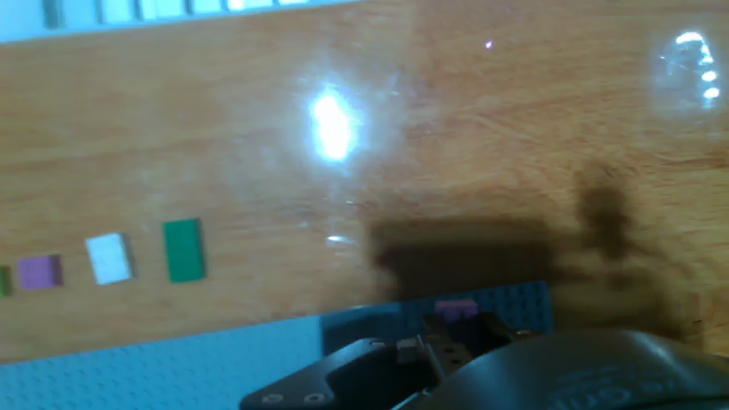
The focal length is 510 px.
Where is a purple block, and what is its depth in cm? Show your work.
Position in the image: (39, 269)
Endpoints: (38, 258), (41, 288)
Size in the image = √((41 − 38)² + (288 − 258)²) = 30 px
True size ≈ 1.6 cm
Depth = focal length × true size / size in the image = 510 × 1.6 / 30 = 27.2 cm
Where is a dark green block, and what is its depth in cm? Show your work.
Position in the image: (183, 244)
Endpoints: (180, 220), (188, 280)
Size in the image = √((188 − 180)² + (280 − 220)²) = 61 px
True size ≈ 3.1 cm
Depth = focal length × true size / size in the image = 510 × 3.1 / 61 = 25.9 cm
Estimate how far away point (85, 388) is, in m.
0.27
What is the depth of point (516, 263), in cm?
27.9
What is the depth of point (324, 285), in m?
0.28
